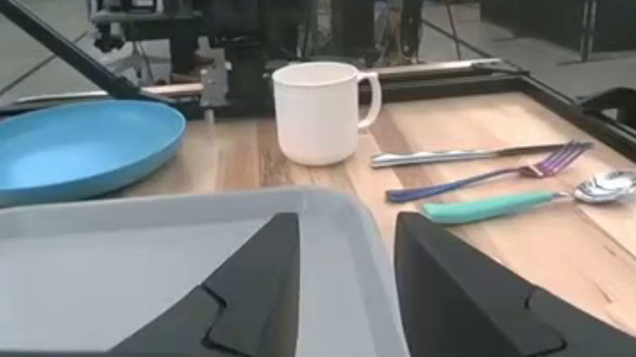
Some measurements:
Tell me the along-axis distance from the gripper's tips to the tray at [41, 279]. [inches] Close to 10.7 inches.
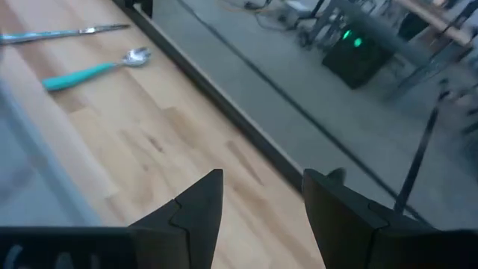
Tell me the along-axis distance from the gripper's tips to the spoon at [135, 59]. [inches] Close to 15.3 inches.
